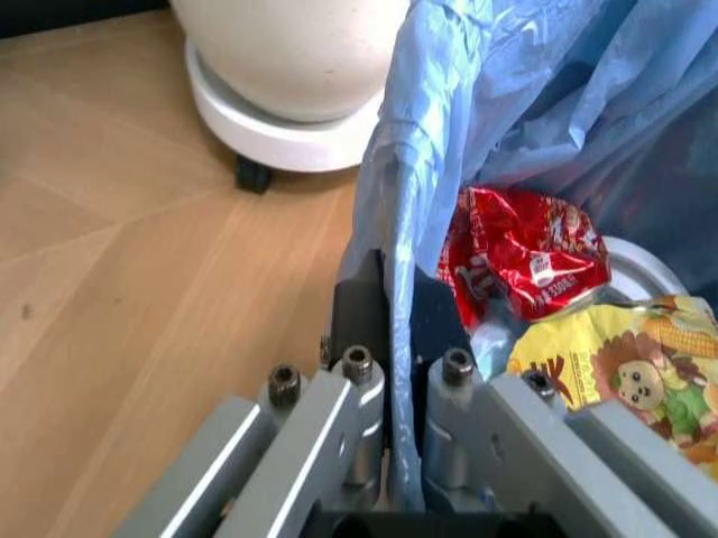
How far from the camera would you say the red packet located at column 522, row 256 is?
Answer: Around 196 mm
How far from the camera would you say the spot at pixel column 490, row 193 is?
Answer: Around 201 mm
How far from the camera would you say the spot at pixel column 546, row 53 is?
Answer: Around 160 mm
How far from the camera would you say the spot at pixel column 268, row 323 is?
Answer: Around 481 mm
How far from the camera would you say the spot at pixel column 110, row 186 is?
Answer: Around 554 mm
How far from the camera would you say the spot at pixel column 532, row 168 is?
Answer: Around 195 mm
